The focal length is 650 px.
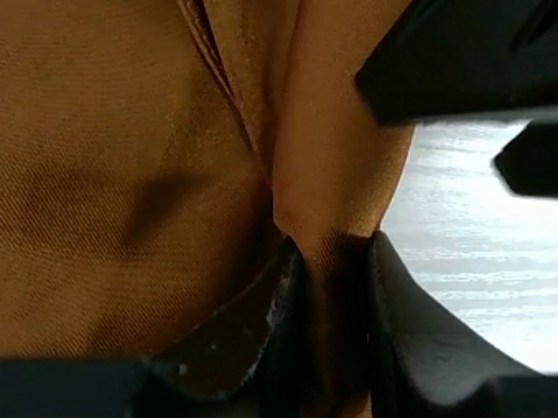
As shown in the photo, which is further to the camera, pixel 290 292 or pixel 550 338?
pixel 550 338

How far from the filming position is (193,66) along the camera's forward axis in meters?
0.14

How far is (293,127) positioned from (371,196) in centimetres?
2.3

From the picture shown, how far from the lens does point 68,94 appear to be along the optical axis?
131 millimetres

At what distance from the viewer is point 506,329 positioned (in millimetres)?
192

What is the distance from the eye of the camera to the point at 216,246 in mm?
146

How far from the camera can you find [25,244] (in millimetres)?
127

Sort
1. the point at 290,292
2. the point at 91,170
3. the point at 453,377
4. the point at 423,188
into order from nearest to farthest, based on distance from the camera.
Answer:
the point at 453,377
the point at 290,292
the point at 91,170
the point at 423,188

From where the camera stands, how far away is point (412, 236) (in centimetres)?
17.5

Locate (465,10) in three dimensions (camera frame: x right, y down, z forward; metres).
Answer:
(0.031, -0.033, 0.104)

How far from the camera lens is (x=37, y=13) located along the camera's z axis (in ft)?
0.42

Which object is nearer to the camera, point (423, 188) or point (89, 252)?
point (89, 252)

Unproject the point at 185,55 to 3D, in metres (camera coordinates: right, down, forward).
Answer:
(-0.020, -0.034, 0.142)

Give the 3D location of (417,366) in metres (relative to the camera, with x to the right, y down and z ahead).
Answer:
(0.017, 0.019, 0.078)

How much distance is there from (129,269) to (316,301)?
0.04 m

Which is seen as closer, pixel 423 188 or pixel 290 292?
pixel 290 292

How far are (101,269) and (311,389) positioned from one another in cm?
5.2

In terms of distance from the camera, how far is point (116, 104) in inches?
5.33

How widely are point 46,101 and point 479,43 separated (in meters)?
0.08

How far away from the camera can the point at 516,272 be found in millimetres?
194

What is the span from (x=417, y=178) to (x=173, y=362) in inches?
4.33

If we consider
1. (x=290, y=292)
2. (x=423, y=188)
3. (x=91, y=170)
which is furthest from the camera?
(x=423, y=188)
